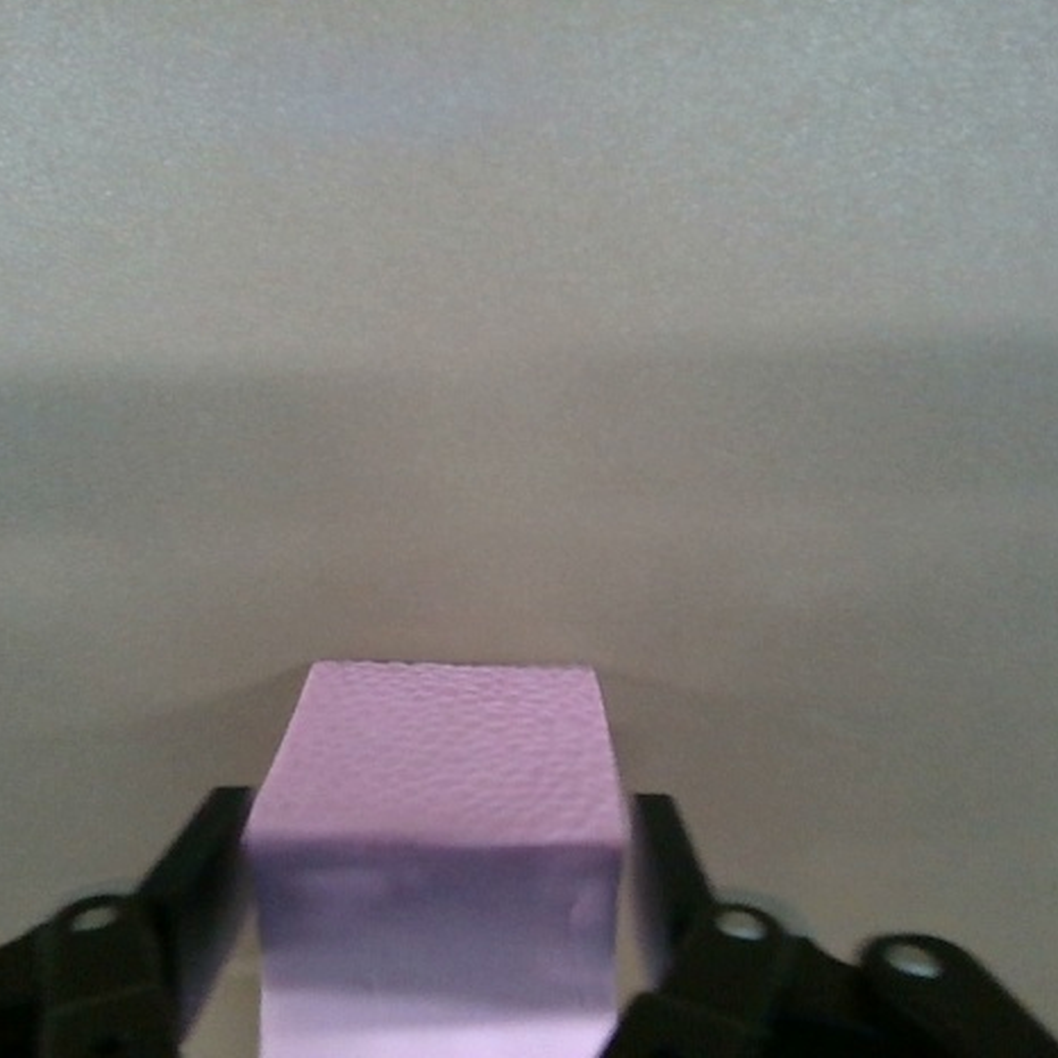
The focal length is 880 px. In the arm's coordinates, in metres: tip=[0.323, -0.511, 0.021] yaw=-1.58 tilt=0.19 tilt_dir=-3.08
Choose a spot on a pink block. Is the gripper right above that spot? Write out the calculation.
Pink block: at (443, 761)
Going straight down, the gripper lands at: (442, 855)
Gap right in the picture ≈ 0.002 m
Gap up in the picture ≈ 0.025 m
Picture right, in the arm's axes = (cos(yaw), sin(yaw)) = (cos(-1.58), sin(-1.58)) = (-0.009, -1.000)
Picture up, in the arm's axes = (-sin(yaw), cos(yaw)) = (1.000, -0.009)
Move = gap right × picture right + gap up × picture up = 0.002 × (-0.009, -1.000) + 0.025 × (1.000, -0.009) = (0.025, -0.002) m
Goal = tip + move = (0.323, -0.511) + (0.025, -0.002) = (0.348, -0.513) m
Distance to move = √(0.025² + (-0.002)²) = 0.025 m
Lined up (within 0.02 m)? 0.025 ≥ 0.02, so no
